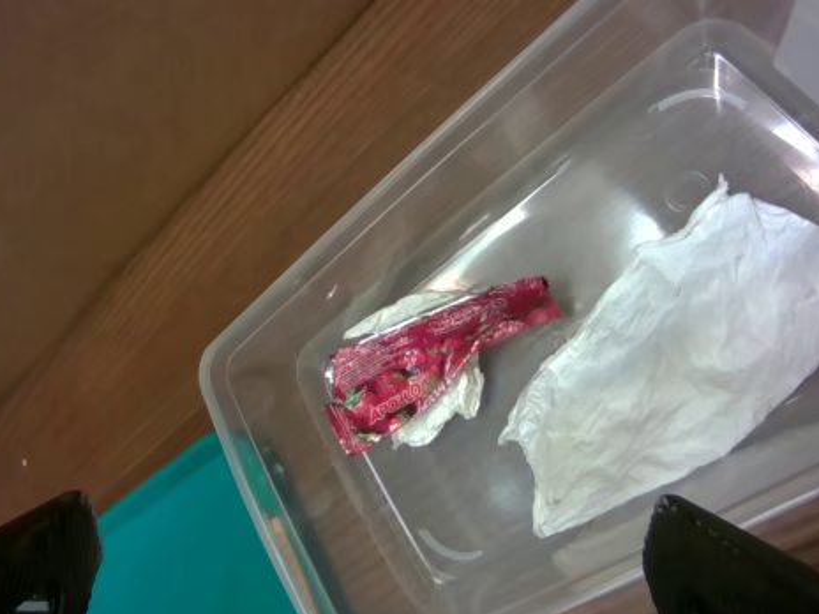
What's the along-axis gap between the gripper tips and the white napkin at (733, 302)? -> 171 millimeters
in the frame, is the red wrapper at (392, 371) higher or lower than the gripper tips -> higher
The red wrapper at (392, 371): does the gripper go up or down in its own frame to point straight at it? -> down
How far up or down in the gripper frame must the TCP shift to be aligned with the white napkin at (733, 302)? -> 32 millimeters down
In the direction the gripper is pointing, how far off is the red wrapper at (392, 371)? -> 202 millimeters
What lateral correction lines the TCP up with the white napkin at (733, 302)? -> 167 millimeters to the right
